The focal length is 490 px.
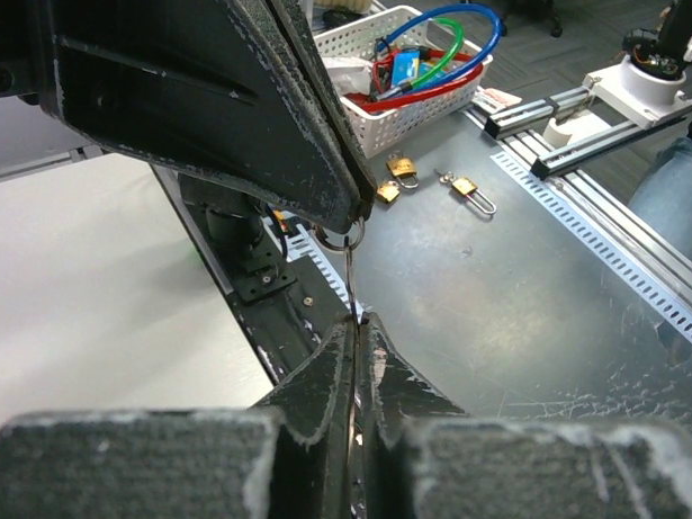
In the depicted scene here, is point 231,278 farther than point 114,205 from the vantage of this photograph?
No

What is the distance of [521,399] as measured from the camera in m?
0.518

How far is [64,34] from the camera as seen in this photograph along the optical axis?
0.115 m

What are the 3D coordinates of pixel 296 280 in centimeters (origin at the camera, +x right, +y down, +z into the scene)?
(-5.8, 2.6, 58.3)

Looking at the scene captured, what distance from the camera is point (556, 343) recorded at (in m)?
0.565

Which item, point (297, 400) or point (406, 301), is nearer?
point (297, 400)

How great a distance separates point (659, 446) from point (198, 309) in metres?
0.555

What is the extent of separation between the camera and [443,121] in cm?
81.2

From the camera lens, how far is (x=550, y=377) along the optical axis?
53.7 centimetres

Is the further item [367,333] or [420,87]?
[420,87]

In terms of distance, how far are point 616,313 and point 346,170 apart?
1.979ft

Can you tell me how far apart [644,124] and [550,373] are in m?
0.537

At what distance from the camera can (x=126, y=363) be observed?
50.4 centimetres

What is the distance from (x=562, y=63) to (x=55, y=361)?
2.772 meters

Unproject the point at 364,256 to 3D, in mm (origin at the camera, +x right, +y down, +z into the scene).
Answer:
(23, -4, 620)

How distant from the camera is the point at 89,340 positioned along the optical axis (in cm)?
51.6

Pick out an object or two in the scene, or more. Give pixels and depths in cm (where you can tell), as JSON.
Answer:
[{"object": "key", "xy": [350, 285]}, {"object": "white basket", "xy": [409, 74], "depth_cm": 79.7}]

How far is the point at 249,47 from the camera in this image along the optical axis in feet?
0.354
